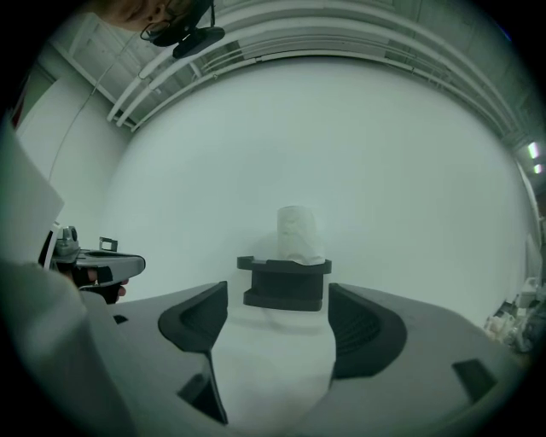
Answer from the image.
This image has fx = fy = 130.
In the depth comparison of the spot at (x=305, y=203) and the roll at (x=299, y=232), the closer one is the roll at (x=299, y=232).
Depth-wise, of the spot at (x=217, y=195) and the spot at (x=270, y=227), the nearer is the spot at (x=270, y=227).
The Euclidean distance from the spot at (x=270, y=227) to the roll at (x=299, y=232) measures 5 in.
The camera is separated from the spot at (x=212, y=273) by 14 in.
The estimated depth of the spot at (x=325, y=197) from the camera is 13 in.
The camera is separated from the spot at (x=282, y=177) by 15 in.
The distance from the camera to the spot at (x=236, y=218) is 15 in.
